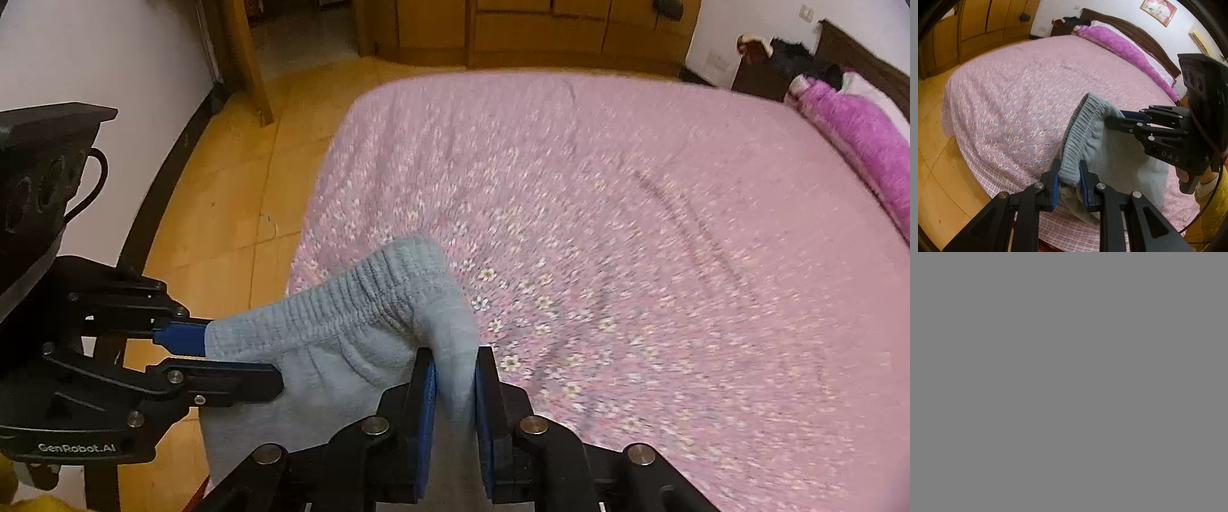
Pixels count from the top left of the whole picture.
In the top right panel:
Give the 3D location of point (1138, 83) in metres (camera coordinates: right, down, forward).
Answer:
(0.503, -0.342, 0.685)

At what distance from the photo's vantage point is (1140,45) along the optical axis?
4.429ft

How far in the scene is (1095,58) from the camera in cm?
65.4

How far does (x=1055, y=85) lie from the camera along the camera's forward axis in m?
0.312

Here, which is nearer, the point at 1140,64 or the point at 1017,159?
the point at 1017,159

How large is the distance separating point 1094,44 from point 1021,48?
41.34 inches

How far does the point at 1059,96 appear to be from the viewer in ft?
0.935

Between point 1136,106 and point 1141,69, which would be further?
point 1141,69

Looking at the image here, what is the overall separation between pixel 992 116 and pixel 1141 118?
0.876 feet

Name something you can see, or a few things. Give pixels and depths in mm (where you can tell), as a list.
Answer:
- dark headboard [1141, 33]
- purple fleece blanket [1121, 48]: 1134 mm
- pink flowered bed [1034, 87]: 276 mm

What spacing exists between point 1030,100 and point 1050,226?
25.7cm

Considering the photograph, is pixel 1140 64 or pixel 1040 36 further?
pixel 1040 36

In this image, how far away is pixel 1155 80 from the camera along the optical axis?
3.816 ft

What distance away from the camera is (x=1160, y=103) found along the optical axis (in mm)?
658

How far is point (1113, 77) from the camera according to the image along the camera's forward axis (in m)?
0.524

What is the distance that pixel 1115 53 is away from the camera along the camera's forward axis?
1205 mm

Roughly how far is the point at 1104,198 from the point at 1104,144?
0.089m

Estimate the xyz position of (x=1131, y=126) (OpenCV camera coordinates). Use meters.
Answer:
(0.070, -0.007, 0.117)
